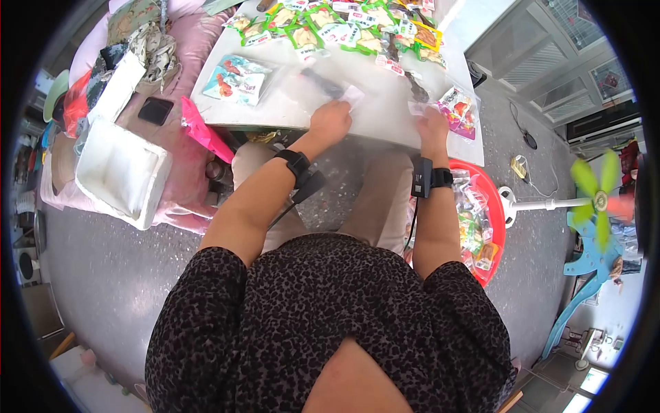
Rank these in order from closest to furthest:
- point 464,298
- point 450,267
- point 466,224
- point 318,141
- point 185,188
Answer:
point 464,298 → point 450,267 → point 318,141 → point 185,188 → point 466,224

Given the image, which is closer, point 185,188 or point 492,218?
point 185,188

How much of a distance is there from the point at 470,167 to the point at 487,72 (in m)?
0.792

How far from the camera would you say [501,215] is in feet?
2.533

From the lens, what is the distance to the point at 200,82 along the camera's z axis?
0.391m

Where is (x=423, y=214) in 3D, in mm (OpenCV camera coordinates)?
(171, 14, 365)

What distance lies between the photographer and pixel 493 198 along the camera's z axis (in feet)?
2.591

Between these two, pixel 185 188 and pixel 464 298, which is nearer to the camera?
pixel 464 298

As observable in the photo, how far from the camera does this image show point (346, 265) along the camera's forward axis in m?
0.253

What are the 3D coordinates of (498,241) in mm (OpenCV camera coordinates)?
(832, 172, 792)

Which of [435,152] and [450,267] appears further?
[435,152]

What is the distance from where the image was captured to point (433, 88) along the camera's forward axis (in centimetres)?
44.5

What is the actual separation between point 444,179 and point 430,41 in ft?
1.505

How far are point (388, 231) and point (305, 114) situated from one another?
316 mm

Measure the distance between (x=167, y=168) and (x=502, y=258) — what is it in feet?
5.443

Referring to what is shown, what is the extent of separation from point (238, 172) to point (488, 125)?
141.9 cm

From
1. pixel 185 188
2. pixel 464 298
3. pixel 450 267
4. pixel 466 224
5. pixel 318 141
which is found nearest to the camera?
pixel 464 298

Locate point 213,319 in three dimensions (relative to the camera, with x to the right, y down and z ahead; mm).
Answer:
(-96, 92, 134)

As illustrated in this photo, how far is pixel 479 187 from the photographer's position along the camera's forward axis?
0.806 metres

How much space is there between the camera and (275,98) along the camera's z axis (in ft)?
1.329

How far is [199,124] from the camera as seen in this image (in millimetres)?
390

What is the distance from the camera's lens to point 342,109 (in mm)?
368

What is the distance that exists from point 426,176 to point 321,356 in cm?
31.3
